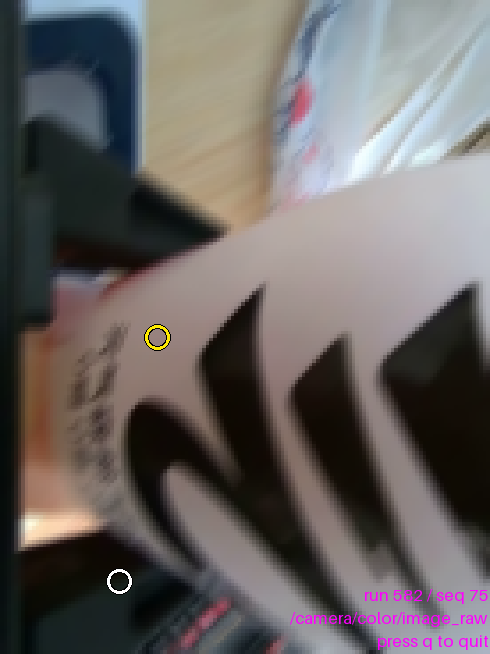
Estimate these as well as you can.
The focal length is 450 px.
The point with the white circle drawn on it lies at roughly 74 mm from the camera.
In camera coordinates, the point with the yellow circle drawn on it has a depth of 69 mm.
